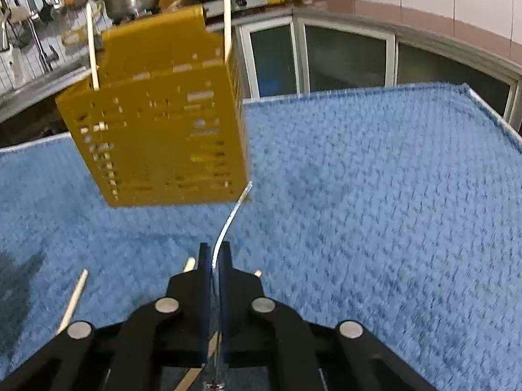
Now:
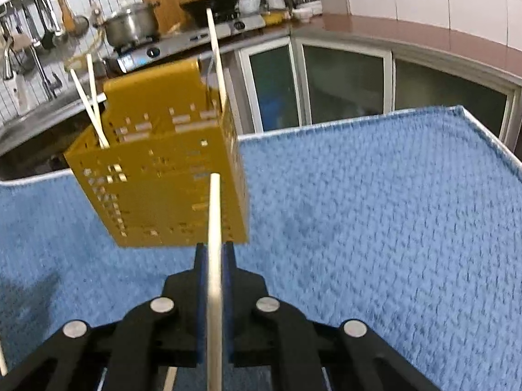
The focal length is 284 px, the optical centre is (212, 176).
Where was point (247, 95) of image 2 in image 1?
[247, 72]
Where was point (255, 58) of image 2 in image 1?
[256, 36]
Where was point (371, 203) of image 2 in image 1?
[380, 167]
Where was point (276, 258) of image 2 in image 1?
[281, 218]
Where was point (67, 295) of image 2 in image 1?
[51, 256]
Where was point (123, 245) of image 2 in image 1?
[114, 204]
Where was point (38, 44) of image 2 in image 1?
[36, 17]
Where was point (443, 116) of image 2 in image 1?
[449, 92]
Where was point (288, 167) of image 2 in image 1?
[292, 129]
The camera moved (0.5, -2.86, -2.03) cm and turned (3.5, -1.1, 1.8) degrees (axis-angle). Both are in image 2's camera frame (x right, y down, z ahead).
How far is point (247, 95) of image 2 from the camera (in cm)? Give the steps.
Match in image 1: (247, 72)
Lens distortion: too large to triangulate
Depth ≈ 125.7 cm
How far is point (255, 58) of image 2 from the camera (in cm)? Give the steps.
Match in image 1: (256, 36)
Lens distortion: too large to triangulate
Depth ≈ 119.4 cm
